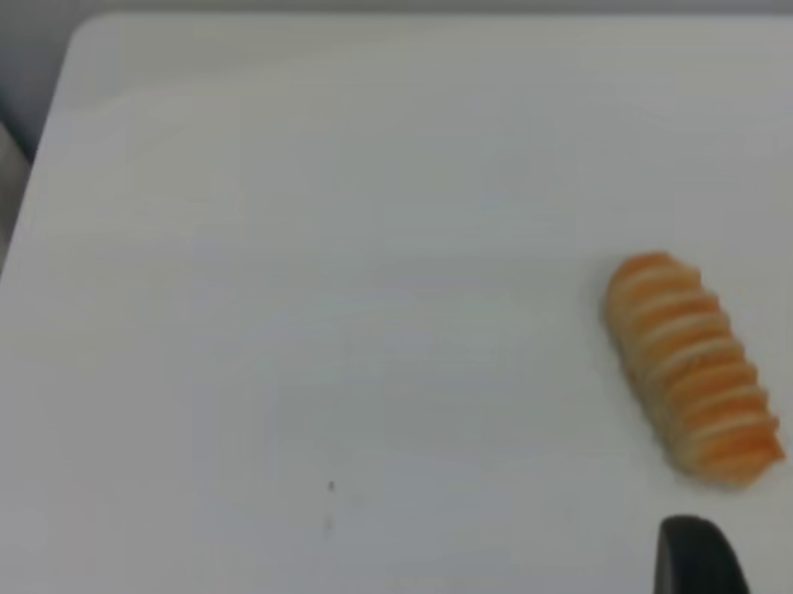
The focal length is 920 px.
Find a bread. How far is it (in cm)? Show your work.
Pixel: (692, 366)
Endpoints: (629, 258), (750, 483)
Apparent size = sqrt((750 - 629)^2 + (483 - 258)^2) = 255 px
Real size ≈ 14.7 cm
Distance = focal length * real size / apparent size = 920 * 14.7 / 255 = 53.0 cm
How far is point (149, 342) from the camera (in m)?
0.543
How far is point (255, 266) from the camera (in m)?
0.570
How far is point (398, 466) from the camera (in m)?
0.511
